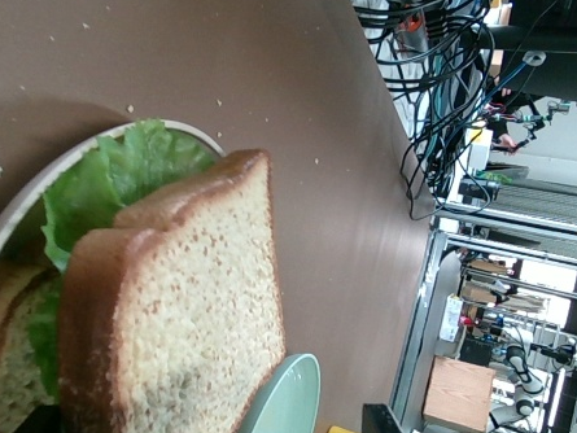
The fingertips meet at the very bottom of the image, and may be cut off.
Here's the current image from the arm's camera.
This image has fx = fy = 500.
I need to know whether the top slice at pixel (x=178, y=336) is less than 20 millimetres from the hand's fingertips. (Y/N)

N.

camera view, up or down, to get the fingers pointed at the lettuce at pixel (x=113, y=180)

Up.

Along the tool's pointing axis, how far past the tip is the lettuce at pixel (x=113, y=180)?

33 millimetres.

Figure out whether the lettuce at pixel (x=113, y=180) lies left or right of the hand.

Left.

